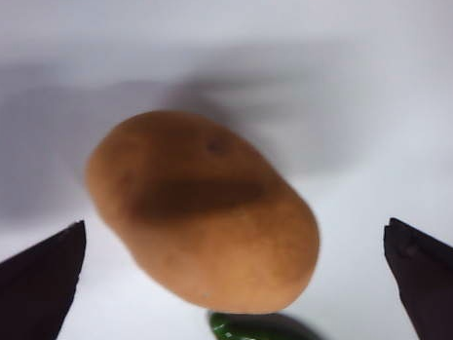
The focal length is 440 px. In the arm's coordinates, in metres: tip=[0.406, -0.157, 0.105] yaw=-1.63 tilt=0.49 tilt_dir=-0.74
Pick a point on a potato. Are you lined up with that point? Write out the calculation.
Potato: pixel (205, 213)
Going straight down, the gripper lands at: (225, 228)
Gap right in the picture: about -0.006 m
Gap up in the picture: about 0.006 m
Picture right, in the arm's axes = (cos(yaw), sin(yaw)) = (cos(-1.63), sin(-1.63)) = (-0.059, -0.998)
Picture up, in the arm's axes = (-sin(yaw), cos(yaw)) = (0.998, -0.059)
Move = gap right * picture right + gap up * picture up = -0.006 * (-0.059, -0.998) + 0.006 * (0.998, -0.059) = (0.006, 0.006) m
New position = tip + move = (0.406, -0.157) + (0.006, 0.006) = (0.412, -0.151) m
Length of the move = sqrt(0.006^2 + 0.006^2) = 0.008 m
Lined up (within 0.02 m)? 0.008 < 0.02, so yes
